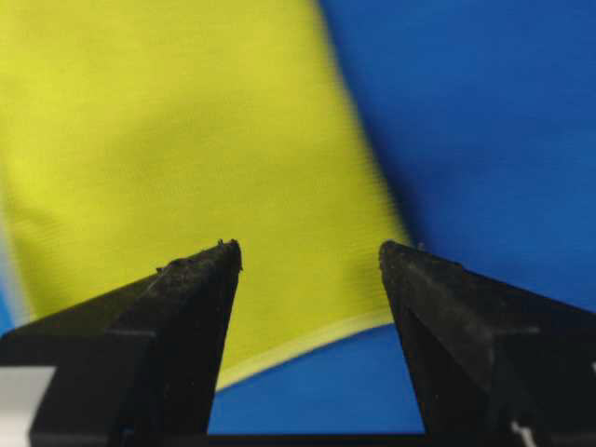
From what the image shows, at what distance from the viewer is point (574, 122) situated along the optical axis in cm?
21.8

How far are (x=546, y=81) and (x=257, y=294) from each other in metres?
0.132

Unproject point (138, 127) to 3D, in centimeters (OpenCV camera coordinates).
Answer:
(-6.1, -4.1, 23.7)

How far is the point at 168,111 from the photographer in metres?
0.236

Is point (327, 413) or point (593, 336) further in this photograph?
point (327, 413)

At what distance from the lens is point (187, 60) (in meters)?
0.237

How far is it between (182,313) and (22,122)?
0.579 ft

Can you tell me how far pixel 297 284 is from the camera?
21.8 centimetres

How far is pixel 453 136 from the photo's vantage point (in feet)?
0.731

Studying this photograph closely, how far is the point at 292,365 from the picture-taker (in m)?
0.222

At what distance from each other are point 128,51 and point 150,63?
0.011 meters

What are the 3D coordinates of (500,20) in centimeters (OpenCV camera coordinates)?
(7.9, -8.1, 23.2)

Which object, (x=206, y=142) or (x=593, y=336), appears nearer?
(x=593, y=336)

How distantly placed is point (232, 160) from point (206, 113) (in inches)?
0.84

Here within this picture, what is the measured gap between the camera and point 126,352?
8.3cm

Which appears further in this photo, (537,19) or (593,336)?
(537,19)

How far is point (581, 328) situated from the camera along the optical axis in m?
0.089

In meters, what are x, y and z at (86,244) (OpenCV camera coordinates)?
(-0.080, 0.005, 0.233)

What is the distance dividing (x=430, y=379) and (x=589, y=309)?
113mm

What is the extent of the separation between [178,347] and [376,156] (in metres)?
0.143

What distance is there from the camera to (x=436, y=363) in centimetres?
12.4
